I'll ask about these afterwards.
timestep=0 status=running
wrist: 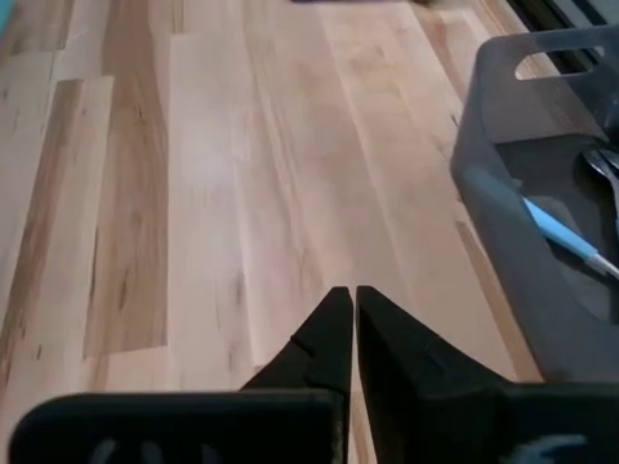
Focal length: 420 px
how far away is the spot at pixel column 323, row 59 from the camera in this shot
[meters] 0.351
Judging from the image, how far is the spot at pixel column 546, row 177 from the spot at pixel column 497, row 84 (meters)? 0.076
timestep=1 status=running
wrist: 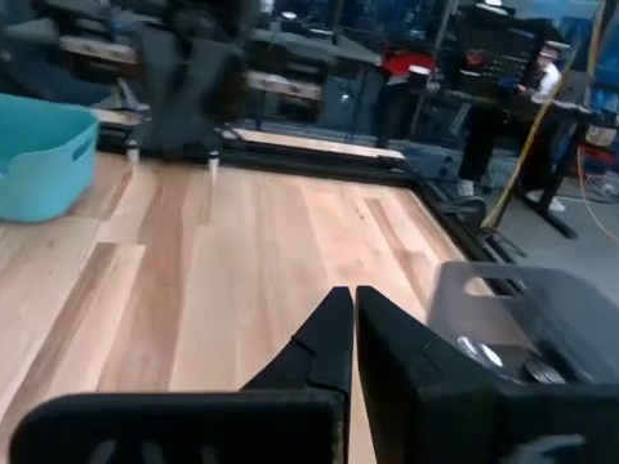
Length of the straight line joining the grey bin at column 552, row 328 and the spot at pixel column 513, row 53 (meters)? 2.157
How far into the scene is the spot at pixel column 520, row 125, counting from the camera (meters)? 2.953
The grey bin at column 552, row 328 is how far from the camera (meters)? 0.364
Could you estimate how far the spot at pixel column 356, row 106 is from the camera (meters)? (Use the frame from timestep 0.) 0.322
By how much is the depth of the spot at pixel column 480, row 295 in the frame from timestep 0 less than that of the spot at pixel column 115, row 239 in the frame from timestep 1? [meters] 0.169
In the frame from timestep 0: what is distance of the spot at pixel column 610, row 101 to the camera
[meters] 0.285
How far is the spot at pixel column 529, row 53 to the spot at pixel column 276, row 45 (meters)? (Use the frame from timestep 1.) 2.331
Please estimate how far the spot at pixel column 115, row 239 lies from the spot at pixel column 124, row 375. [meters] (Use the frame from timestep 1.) 0.171
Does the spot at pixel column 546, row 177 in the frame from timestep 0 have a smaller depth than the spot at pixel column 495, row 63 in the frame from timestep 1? Yes
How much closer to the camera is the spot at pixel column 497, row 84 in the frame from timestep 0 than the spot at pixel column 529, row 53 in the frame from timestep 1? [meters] 1.875
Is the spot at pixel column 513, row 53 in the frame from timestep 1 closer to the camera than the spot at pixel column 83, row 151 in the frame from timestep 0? No
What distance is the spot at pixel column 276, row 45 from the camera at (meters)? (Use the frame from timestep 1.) 0.270
